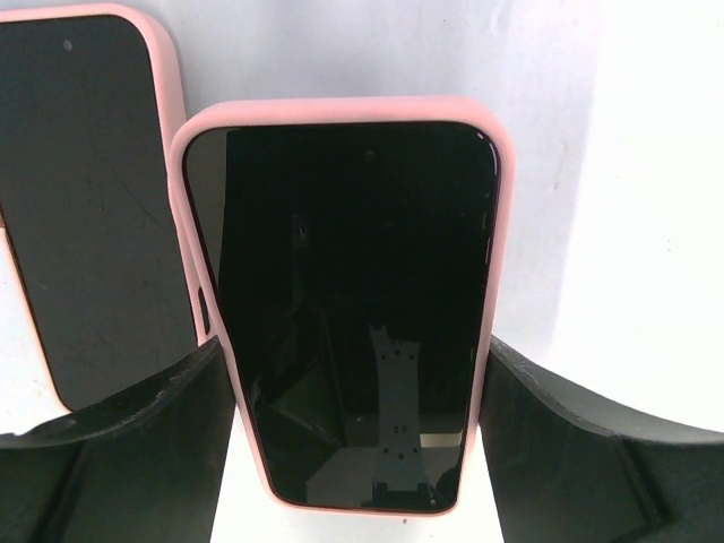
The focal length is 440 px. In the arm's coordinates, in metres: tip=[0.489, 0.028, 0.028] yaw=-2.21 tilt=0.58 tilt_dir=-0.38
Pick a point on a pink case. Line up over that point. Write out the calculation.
Pink case: pixel (341, 110)
Spot straight below the gripper: (360, 327)
Gap right in the picture ≈ 0.004 m
Gap up in the picture ≈ 0.067 m
Picture right, in the arm's axes = (cos(yaw), sin(yaw)) = (cos(-2.21), sin(-2.21)) = (-0.597, -0.803)
Picture up, in the arm's axes = (-sin(yaw), cos(yaw)) = (0.803, -0.597)
Move = gap right * picture right + gap up * picture up = 0.004 * (-0.597, -0.803) + 0.067 * (0.803, -0.597) = (0.051, -0.043) m
Target = tip + move = (0.489, 0.028) + (0.051, -0.043) = (0.540, -0.015) m
Distance to move = sqrt(0.051^2 + (-0.043)^2) = 0.067 m
Lined up to begin with (within 0.02 m)? 0.067 >= 0.02, so no
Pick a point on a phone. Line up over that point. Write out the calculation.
Phone: pixel (343, 223)
Spot straight below the gripper: (360, 327)
Gap right in the picture ≈ 0.003 m
Gap up in the picture ≈ 0.042 m
Picture right, in the arm's axes = (cos(yaw), sin(yaw)) = (cos(-2.21), sin(-2.21)) = (-0.597, -0.803)
Picture up, in the arm's axes = (-sin(yaw), cos(yaw)) = (0.803, -0.597)
Move = gap right * picture right + gap up * picture up = 0.003 * (-0.597, -0.803) + 0.042 * (0.803, -0.597) = (0.032, -0.027) m
Target = tip + move = (0.489, 0.028) + (0.032, -0.027) = (0.521, 0.001) m
Distance to move = sqrt(0.032^2 + (-0.027)^2) = 0.042 m
Lined up to begin with (within 0.02 m)? 0.042 >= 0.02, so no
